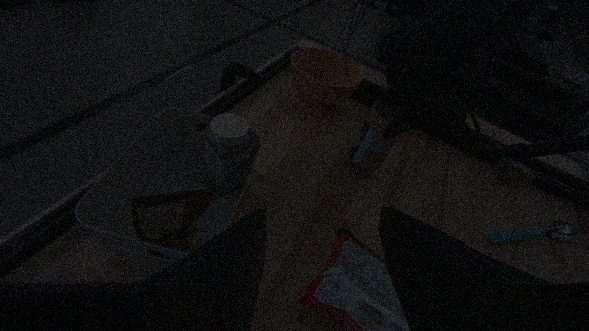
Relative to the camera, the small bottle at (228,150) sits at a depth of 0.356 m.
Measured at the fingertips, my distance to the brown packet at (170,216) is 0.218 m.
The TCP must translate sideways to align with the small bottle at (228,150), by 0.093 m left.
